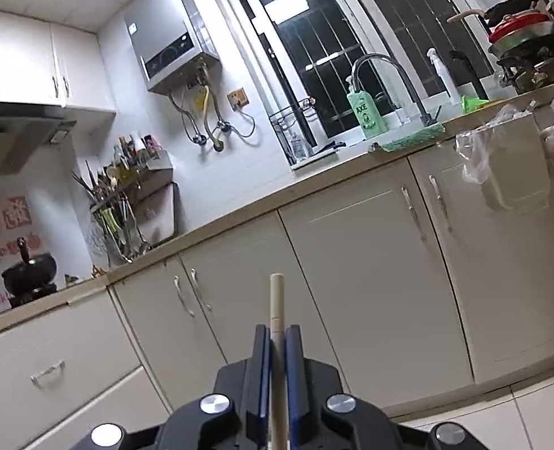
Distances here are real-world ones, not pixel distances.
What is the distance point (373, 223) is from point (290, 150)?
754 mm

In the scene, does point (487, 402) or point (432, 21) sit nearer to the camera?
point (487, 402)

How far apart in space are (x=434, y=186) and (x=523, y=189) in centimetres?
21.9

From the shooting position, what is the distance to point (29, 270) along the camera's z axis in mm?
1087

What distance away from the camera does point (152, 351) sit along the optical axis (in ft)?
3.965

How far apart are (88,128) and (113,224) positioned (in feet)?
2.089

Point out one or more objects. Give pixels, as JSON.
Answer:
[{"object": "chopstick", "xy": [277, 298]}]

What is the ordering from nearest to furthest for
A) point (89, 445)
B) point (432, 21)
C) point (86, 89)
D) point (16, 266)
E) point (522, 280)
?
point (89, 445) → point (522, 280) → point (16, 266) → point (432, 21) → point (86, 89)

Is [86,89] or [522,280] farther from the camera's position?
[86,89]

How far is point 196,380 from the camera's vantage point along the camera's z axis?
1.139 m

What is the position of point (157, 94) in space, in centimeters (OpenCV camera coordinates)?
(-62.7, -69.7, 167.0)

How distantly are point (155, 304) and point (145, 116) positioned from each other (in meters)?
1.063

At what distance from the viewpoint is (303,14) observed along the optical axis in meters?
1.530

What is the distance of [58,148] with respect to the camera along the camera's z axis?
70.58 inches

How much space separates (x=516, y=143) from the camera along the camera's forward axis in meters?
0.588

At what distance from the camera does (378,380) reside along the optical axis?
0.884m

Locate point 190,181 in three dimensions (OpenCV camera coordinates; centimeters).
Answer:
(-41.7, -21.3, 165.2)

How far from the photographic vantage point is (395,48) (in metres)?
1.391
